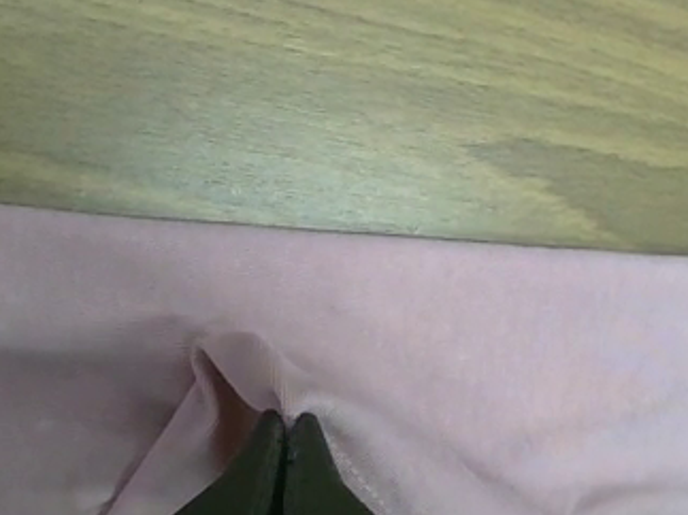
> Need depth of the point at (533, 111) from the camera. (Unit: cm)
About 22.8 cm.
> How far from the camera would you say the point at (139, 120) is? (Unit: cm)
It's roughly 17.5 cm from the lens.
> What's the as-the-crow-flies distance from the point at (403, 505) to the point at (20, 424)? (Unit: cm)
About 9.6 cm.
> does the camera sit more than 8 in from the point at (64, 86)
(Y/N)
N.
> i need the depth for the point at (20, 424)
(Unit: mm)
166 mm from the camera.
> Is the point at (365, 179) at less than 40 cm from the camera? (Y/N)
Y.
